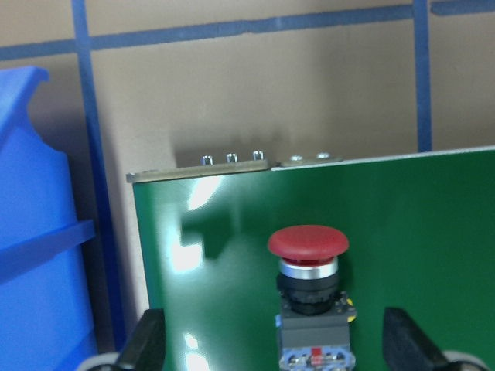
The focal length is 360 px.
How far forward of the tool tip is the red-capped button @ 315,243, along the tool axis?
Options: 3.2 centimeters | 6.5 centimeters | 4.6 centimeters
3.2 centimeters
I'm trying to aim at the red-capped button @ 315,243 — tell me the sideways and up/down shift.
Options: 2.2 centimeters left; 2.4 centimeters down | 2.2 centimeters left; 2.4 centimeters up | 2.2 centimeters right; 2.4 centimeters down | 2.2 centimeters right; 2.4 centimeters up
2.2 centimeters right; 2.4 centimeters up
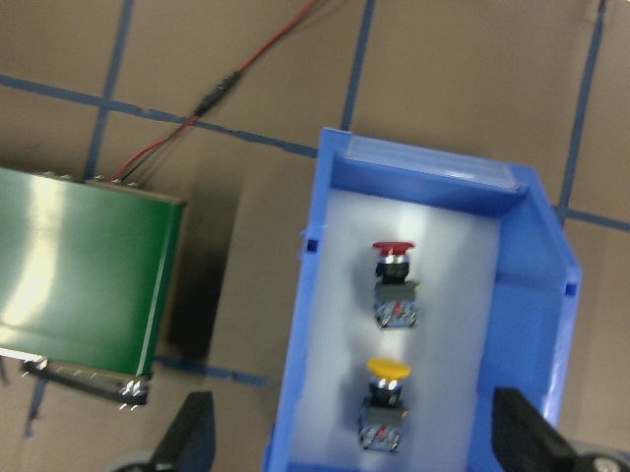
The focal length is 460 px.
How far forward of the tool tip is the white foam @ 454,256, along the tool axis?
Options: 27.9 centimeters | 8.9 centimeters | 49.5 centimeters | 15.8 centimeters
27.9 centimeters
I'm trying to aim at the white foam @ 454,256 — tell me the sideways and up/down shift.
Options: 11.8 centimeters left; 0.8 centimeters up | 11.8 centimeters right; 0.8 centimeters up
11.8 centimeters right; 0.8 centimeters up
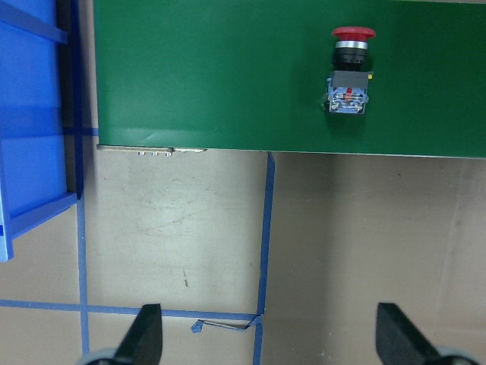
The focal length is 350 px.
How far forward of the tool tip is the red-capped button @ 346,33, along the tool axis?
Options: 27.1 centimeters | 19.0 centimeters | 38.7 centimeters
19.0 centimeters
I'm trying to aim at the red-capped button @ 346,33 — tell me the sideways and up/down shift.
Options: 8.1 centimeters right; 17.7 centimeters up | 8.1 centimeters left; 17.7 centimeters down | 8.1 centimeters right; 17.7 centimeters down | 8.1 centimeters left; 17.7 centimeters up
8.1 centimeters right; 17.7 centimeters up
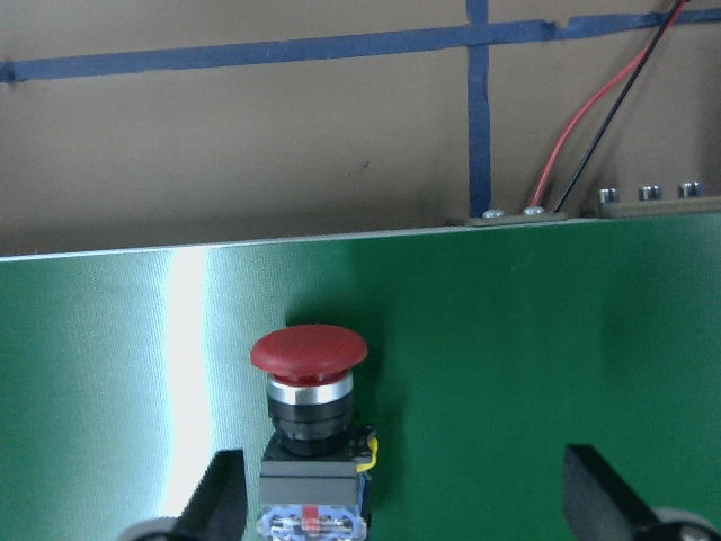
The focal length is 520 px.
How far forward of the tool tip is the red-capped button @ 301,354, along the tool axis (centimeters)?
1.5 centimeters
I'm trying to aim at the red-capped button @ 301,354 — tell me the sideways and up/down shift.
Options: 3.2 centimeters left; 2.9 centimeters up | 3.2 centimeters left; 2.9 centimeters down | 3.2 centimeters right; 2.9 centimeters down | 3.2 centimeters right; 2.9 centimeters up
3.2 centimeters left; 2.9 centimeters up
